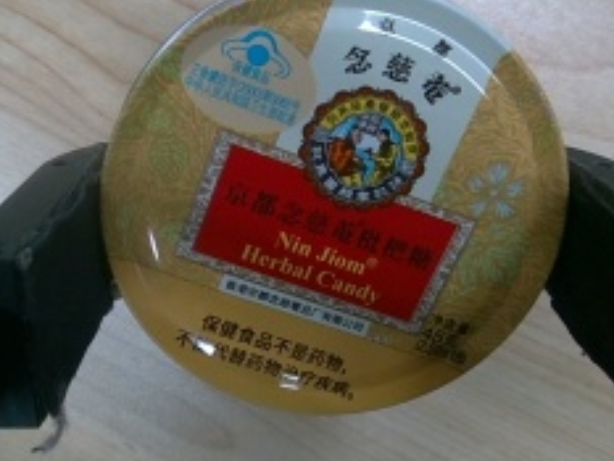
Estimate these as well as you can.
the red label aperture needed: 1.2 cm.
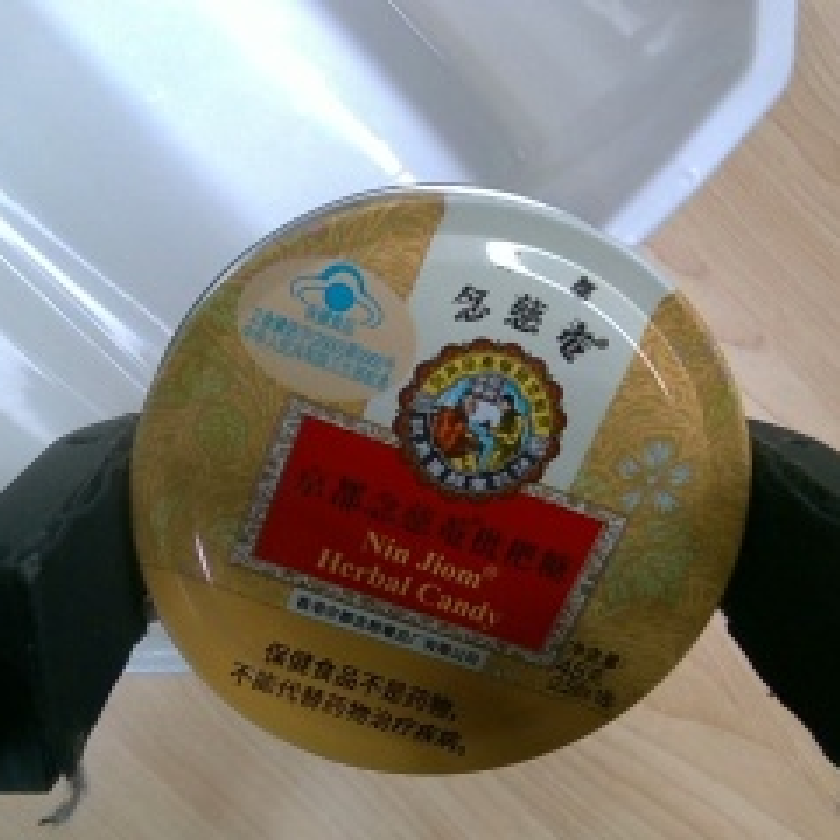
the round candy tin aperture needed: 6.0 cm.
